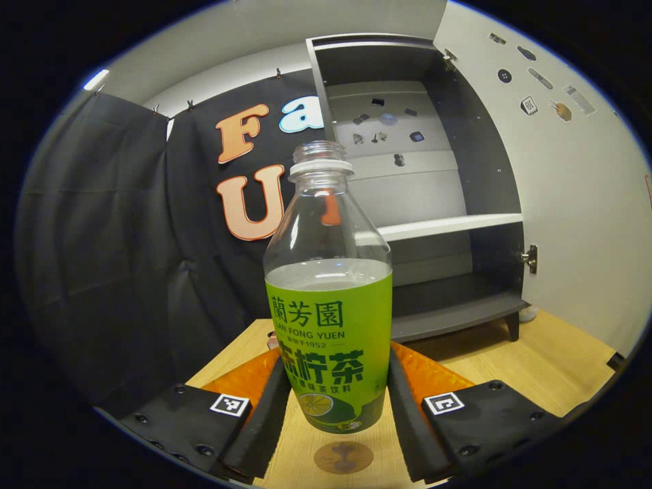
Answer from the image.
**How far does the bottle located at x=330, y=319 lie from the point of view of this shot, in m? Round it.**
Approximately 0.08 metres

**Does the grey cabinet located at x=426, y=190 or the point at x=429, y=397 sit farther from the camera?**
The grey cabinet located at x=426, y=190

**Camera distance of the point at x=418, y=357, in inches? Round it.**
Approximately 4 inches

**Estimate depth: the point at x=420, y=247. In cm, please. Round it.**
Approximately 57 centimetres

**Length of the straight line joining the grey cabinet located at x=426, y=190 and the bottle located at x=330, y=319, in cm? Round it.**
Approximately 63 centimetres

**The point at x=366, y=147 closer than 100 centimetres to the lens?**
Yes

